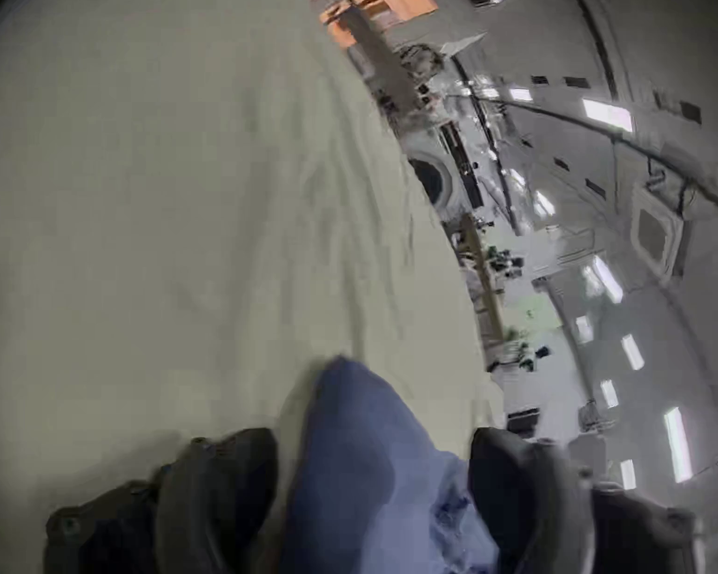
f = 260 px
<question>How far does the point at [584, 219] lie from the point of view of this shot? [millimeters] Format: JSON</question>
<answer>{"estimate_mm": 5385}</answer>
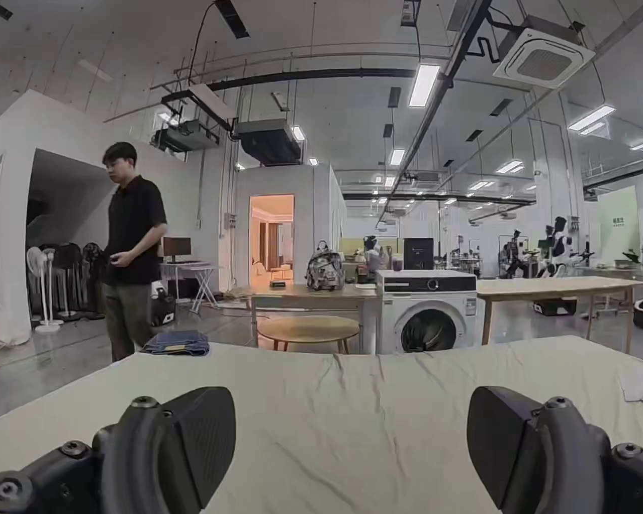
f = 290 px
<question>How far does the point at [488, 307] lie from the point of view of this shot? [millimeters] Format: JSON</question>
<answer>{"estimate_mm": 1623}</answer>
